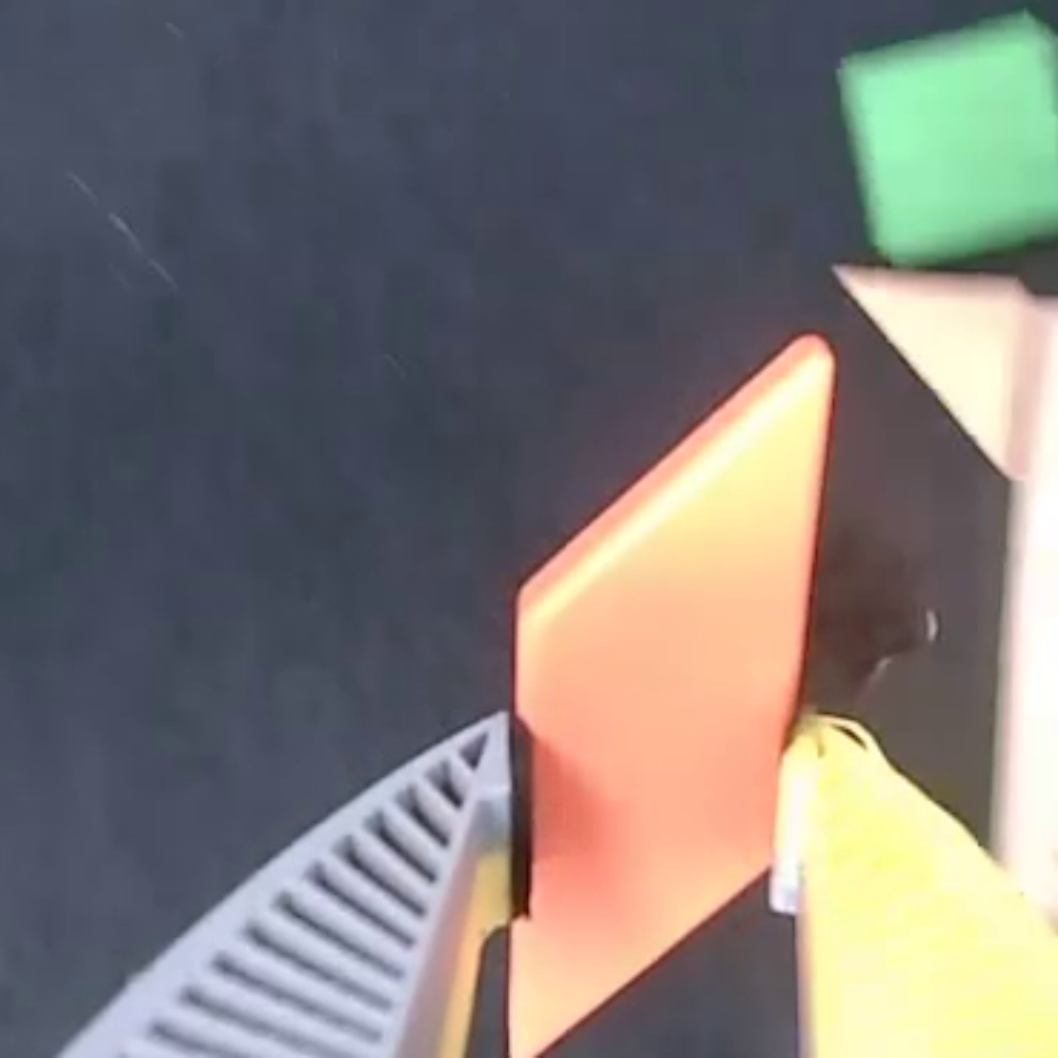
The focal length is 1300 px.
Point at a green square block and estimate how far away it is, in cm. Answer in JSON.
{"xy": [970, 141], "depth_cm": 23.0}
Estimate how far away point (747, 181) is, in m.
0.238
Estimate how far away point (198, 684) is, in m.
0.256
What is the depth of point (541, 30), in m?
0.238
